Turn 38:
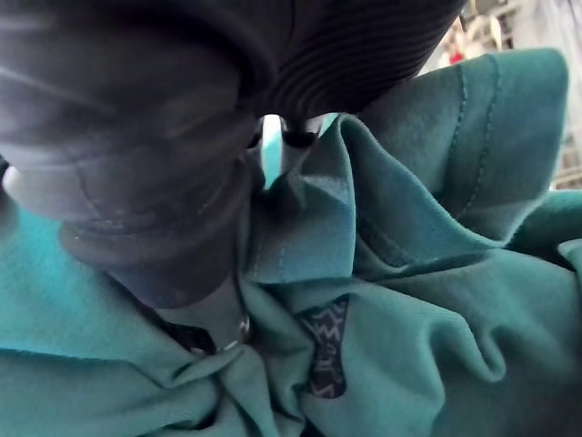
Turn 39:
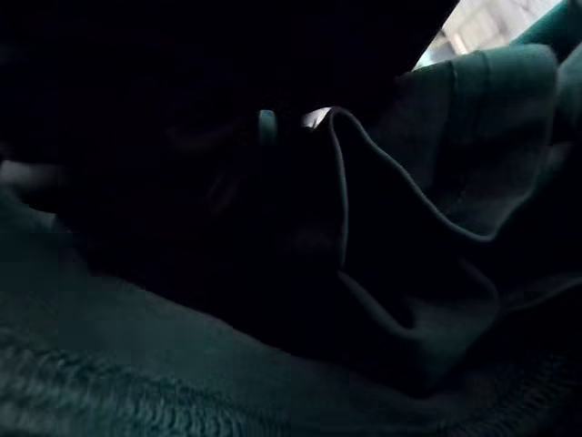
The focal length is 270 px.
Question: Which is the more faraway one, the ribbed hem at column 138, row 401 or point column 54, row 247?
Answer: point column 54, row 247

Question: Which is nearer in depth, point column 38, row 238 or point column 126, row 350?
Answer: point column 126, row 350

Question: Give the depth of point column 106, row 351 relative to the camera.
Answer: around 0.079 metres

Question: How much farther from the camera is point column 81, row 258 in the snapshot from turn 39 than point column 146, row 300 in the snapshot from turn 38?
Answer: 0.054 metres

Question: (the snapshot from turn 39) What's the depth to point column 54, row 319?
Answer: around 0.067 metres

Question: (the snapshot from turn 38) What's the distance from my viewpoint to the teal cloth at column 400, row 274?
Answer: around 0.081 metres

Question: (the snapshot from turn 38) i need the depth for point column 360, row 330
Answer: around 0.078 metres

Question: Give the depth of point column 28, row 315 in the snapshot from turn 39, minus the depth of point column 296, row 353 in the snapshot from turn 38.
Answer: -0.021 metres

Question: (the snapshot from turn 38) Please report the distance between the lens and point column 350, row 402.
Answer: around 0.079 metres

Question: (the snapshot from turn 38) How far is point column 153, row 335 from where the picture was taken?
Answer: around 0.068 metres

